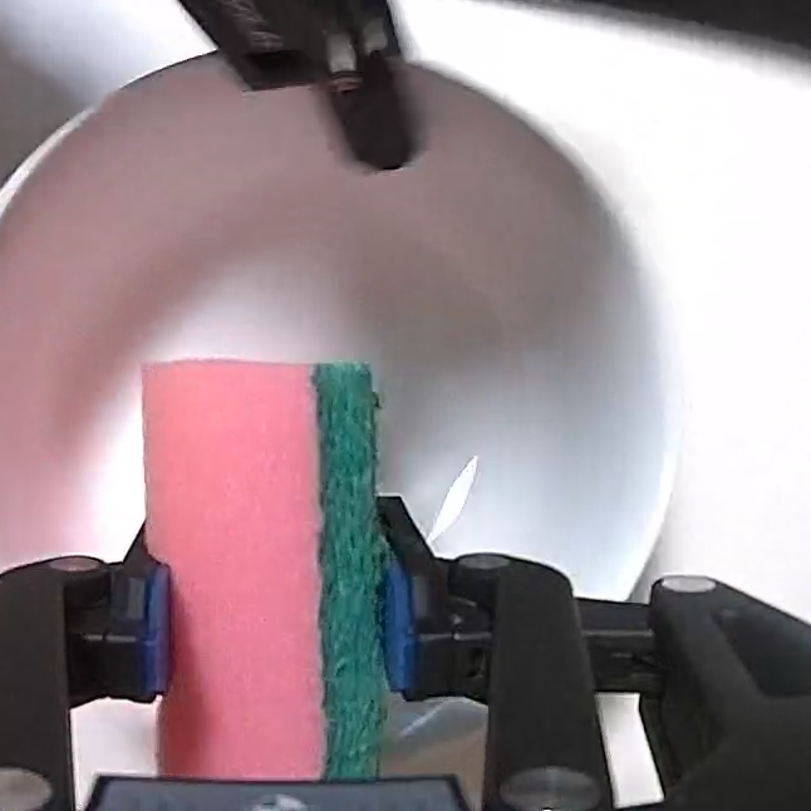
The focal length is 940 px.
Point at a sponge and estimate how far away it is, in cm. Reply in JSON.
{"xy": [257, 556], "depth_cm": 11.2}
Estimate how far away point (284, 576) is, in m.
0.111
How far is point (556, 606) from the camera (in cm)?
8.6
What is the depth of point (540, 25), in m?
0.287
